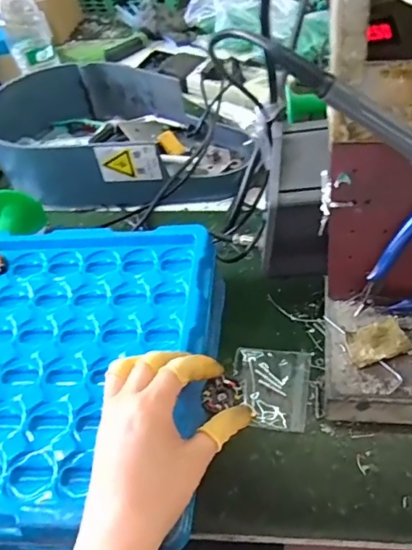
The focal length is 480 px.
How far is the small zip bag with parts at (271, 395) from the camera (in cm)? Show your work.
Endpoints: (272, 350), (273, 430)
Actual size ~ 7.5 cm
Size in the image = sqrt((273 - 272)**2 + (430 - 350)**2) = 80 px
Distance = focal length * actual size / size in the image = 480 * 7.5 / 80 = 45.0 cm
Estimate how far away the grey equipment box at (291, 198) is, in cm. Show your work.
Endpoints: (297, 123), (293, 275)
Actual size ~ 14.4 cm
Size in the image = sqrt((297 - 293)**2 + (275 - 123)**2) = 152 px
Distance = focal length * actual size / size in the image = 480 * 14.4 / 152 = 45.5 cm
